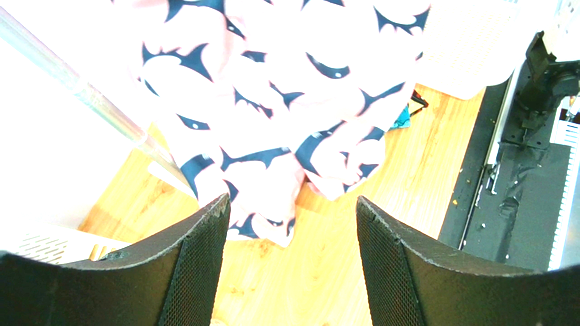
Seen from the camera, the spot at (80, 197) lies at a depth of 655 mm.
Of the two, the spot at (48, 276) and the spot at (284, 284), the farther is the spot at (284, 284).
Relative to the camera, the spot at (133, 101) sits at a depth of 694 mm.
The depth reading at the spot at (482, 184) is 519 mm.
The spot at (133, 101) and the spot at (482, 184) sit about 762 mm from each other.
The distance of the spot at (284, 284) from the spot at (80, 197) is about 502 mm.
